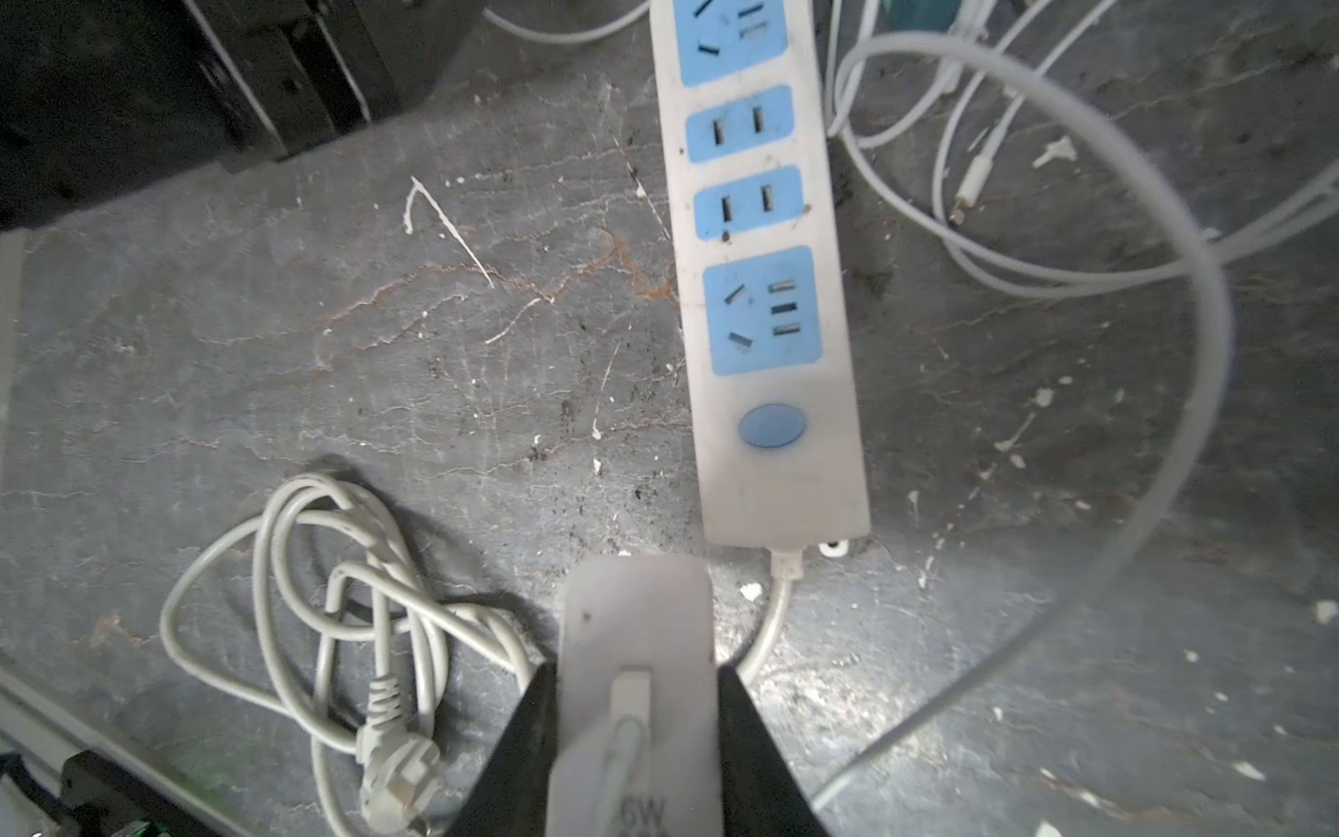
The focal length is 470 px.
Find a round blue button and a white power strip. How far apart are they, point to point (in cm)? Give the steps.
Round blue button: at (774, 425), depth ≈ 15.0 cm
White power strip: at (736, 62), depth ≈ 15.3 cm
Offset in the image plane ≈ 11.2 cm
Depth offset = 15.3 - 15.0 = 0.3 cm
Distance = sqrt(offset in the image plane^2 + depth offset^2) = sqrt(11.2^2 + 0.3^2) = 11.2 cm
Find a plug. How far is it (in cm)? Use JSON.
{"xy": [397, 757], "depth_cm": 20.0}
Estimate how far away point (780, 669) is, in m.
0.174
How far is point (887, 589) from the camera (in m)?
0.163
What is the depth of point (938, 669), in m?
0.158
